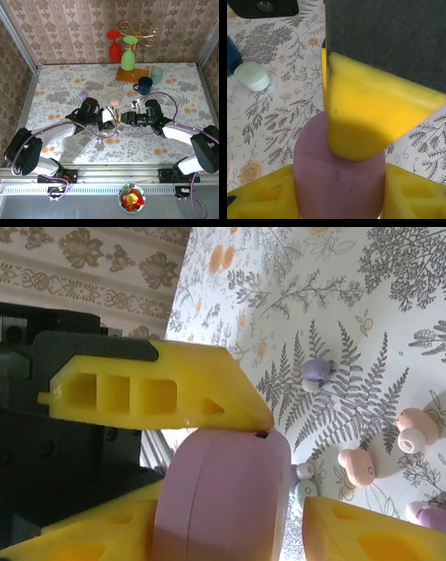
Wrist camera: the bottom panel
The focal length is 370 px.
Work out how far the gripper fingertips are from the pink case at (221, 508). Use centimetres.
1.7 centimetres
